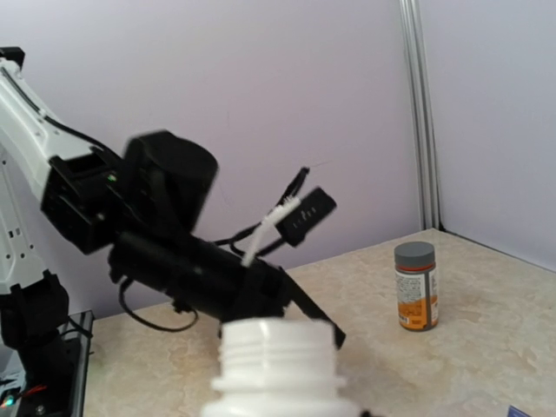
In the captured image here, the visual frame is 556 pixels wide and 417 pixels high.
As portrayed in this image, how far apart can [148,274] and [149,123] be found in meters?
0.466

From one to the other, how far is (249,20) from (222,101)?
158mm

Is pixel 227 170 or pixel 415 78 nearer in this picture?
pixel 227 170

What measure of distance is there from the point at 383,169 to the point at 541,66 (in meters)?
0.392

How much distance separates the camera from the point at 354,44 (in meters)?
0.850

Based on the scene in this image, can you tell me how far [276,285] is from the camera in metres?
0.347

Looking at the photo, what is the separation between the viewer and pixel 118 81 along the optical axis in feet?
2.355

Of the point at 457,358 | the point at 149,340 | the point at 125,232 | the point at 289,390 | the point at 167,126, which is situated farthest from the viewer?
the point at 167,126

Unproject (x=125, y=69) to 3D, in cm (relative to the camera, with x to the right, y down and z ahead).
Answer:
(-25.3, -23.8, 71.8)

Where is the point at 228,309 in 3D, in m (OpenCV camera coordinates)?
(-0.036, 0.081, 0.349)

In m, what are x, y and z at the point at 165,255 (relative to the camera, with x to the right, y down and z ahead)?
(-0.085, 0.037, 0.343)

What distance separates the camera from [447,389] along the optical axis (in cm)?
43.3

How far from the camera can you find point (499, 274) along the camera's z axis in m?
0.660

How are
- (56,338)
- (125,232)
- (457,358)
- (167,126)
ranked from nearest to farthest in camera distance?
(125,232)
(457,358)
(56,338)
(167,126)

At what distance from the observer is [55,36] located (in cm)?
66.7

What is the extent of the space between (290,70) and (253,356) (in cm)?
78.7

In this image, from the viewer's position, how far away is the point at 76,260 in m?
0.753

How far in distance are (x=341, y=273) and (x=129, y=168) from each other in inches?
20.86

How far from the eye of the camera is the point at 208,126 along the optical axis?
78.4cm

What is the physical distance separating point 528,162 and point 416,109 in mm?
295

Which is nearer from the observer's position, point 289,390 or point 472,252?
point 289,390

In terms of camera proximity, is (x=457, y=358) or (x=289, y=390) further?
(x=457, y=358)

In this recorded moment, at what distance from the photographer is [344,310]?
0.644 m
